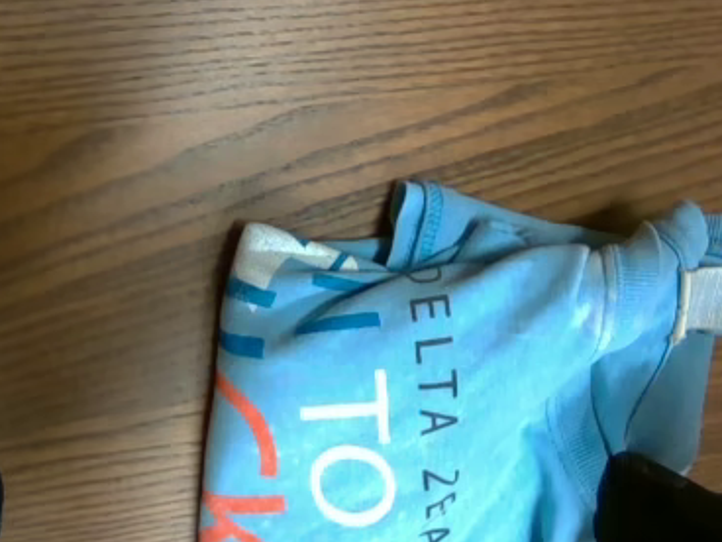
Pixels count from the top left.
<question>How far ahead along the tool axis is the blue fabric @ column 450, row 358 from the TCP in cm?</question>
<answer>About 13.4 cm</answer>
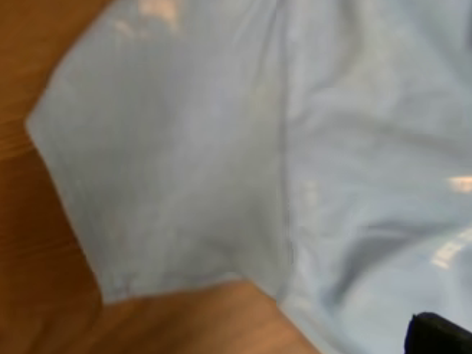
<question>How far ahead along the tool axis is the T-shirt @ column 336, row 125 from the TCP in cm?</question>
<answer>About 17.4 cm</answer>
